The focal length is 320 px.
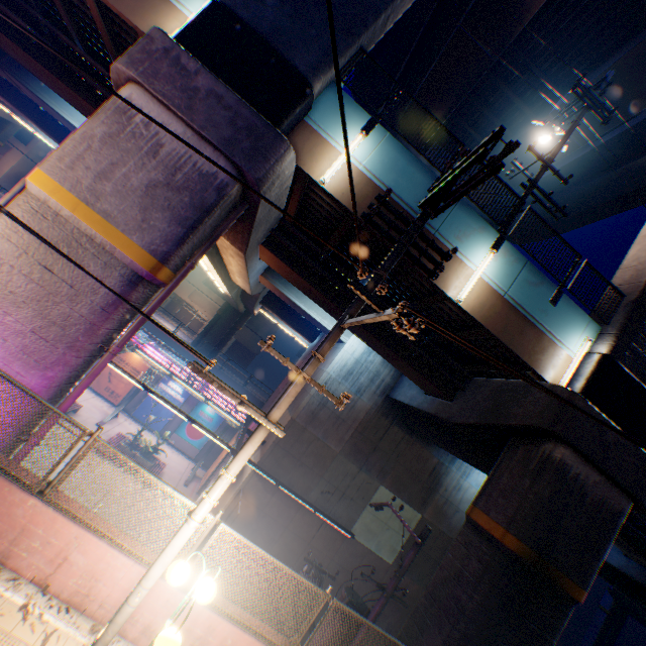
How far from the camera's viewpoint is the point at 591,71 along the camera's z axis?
16.2m

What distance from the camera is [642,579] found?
1532 cm

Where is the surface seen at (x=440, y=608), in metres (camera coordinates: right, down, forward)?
(3.09, 7.48, 8.48)

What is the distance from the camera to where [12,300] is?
259 inches

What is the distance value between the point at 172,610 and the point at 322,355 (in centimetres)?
487

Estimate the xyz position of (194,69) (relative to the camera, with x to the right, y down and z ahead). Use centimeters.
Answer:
(-295, -582, 741)

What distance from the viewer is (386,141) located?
9.09 meters

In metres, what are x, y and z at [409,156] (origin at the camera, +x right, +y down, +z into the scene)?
(2.46, -4.73, 9.21)

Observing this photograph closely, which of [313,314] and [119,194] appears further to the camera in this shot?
[313,314]

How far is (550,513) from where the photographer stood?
8594 millimetres

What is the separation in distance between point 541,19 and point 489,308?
55.3 ft

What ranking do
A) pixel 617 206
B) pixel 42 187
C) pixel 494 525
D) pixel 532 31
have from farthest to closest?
pixel 617 206
pixel 532 31
pixel 494 525
pixel 42 187

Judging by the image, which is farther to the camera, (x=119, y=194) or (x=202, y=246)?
(x=202, y=246)

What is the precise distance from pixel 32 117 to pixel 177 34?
28074 mm

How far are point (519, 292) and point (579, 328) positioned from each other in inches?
93.5

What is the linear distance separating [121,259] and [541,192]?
12.4m

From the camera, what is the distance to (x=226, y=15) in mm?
7695

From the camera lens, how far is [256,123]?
761 centimetres

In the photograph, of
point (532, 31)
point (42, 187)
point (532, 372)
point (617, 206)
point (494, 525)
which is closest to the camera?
point (42, 187)

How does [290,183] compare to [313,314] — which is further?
[313,314]

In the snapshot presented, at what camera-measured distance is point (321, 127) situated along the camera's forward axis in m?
8.77

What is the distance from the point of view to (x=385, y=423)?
58.5 feet

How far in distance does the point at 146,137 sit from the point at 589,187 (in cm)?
2235
